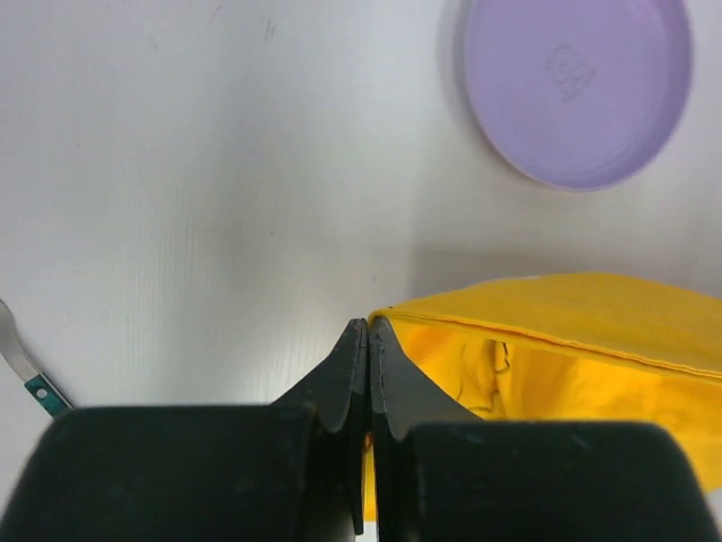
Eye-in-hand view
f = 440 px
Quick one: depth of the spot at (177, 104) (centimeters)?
31.2 centimeters
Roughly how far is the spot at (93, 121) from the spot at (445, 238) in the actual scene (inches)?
10.7 inches
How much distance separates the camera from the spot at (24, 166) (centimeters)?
29.8 centimeters
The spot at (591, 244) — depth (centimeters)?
38.5 centimeters
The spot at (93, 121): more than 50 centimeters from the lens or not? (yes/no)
No
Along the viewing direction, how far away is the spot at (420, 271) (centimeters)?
35.9 centimeters
